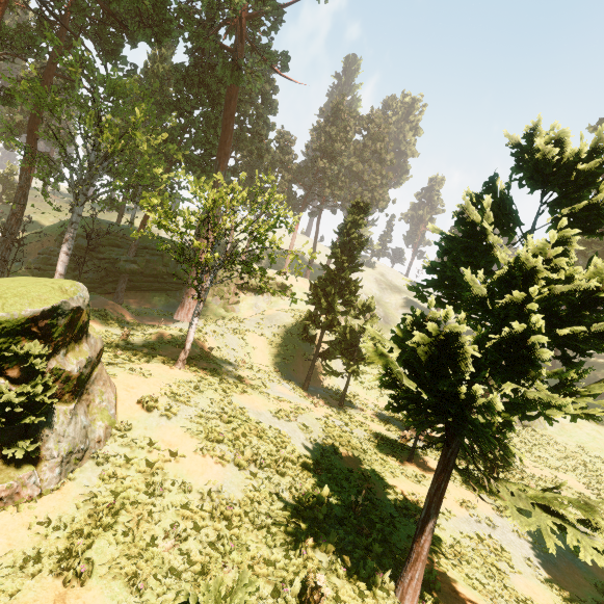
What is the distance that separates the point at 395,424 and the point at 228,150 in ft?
86.9

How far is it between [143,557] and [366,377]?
2852cm

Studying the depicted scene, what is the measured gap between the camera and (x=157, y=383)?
45.3 feet

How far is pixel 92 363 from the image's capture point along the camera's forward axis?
10.4m

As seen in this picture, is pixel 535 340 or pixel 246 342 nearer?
pixel 535 340

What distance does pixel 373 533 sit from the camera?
11.3 metres

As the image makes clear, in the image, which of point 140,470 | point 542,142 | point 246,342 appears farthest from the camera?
point 246,342

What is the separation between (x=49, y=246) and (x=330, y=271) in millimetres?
30665

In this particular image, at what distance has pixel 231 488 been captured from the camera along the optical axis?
1050 cm

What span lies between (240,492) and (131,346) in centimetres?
1370

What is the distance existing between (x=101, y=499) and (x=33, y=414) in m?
2.77

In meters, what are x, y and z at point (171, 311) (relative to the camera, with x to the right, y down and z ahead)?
(-14.43, 1.07, 36.59)

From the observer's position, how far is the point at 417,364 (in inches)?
304

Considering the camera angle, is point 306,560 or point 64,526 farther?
point 306,560

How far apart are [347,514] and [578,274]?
10425 mm

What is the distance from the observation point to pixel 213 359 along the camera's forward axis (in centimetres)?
2377

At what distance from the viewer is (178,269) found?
37898mm

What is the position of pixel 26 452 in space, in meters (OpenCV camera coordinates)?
(-6.67, 3.66, 8.00)

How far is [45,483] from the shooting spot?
8186 mm

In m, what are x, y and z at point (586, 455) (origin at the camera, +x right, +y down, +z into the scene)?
(23.95, 12.96, 27.86)

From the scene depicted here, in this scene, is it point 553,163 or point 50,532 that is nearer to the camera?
point 50,532

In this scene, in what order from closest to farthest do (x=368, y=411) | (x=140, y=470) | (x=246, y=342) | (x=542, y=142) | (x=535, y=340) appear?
(x=535, y=340), (x=542, y=142), (x=140, y=470), (x=368, y=411), (x=246, y=342)

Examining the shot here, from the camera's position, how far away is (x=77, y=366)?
30.7 feet
